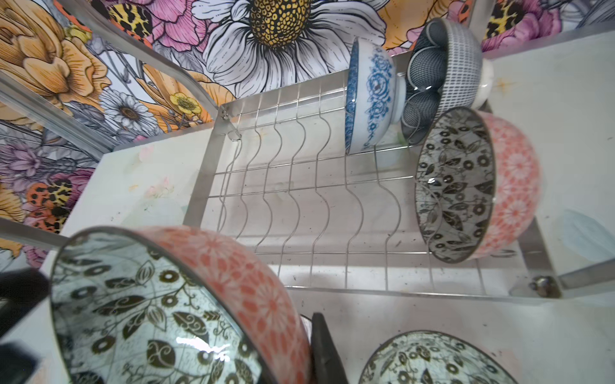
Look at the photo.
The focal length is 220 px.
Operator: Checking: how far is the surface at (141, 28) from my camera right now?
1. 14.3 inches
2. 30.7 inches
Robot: 1. 14.3 inches
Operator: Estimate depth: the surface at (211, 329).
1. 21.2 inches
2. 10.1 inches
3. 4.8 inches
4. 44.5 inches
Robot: 3. 4.8 inches
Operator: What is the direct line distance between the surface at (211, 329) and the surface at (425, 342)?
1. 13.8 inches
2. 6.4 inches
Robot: 2. 6.4 inches
